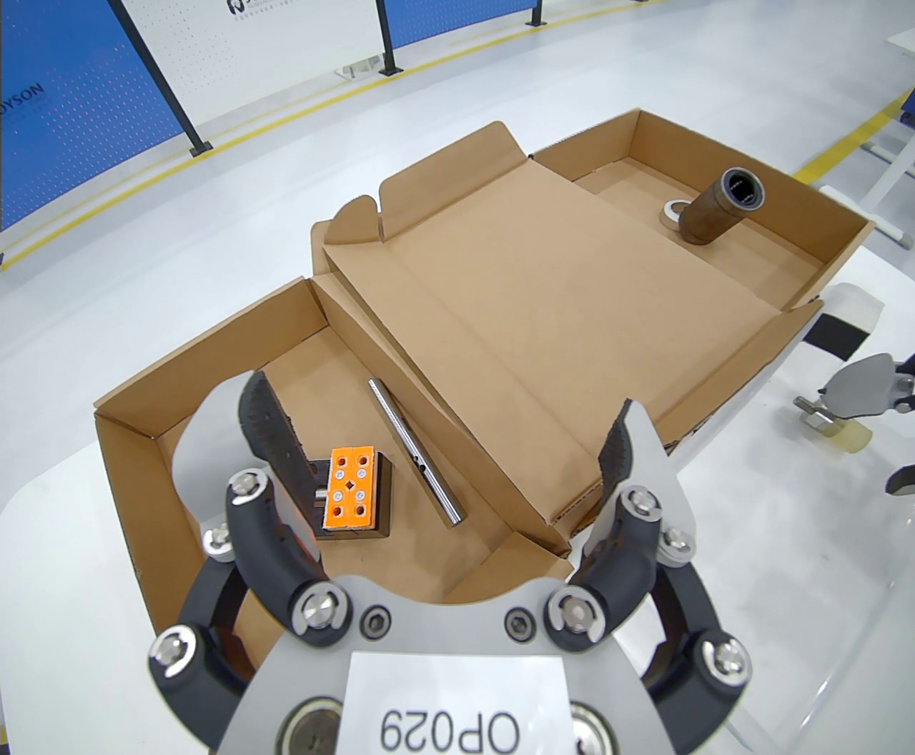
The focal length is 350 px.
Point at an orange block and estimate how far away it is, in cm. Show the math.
Location: (351, 507)
Opposite edges: (350, 447), (350, 529)
Apparent size = 529 − 447 = 82 px
True size ≈ 5.6 cm
Distance = focal length × true size / apparent size = 350 × 5.6 / 82 = 23.9 cm
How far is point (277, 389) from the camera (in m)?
0.34
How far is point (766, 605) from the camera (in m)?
0.22
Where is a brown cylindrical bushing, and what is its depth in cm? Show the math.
Location: (738, 192)
Opposite edges: (706, 188), (732, 225)
Apparent size = √((732 − 706)² + (225 − 188)²) = 45 px
True size ≈ 4.8 cm
Distance = focal length × true size / apparent size = 350 × 4.8 / 45 = 37.3 cm
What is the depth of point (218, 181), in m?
1.91
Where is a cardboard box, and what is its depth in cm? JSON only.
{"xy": [535, 292], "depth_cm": 30.4}
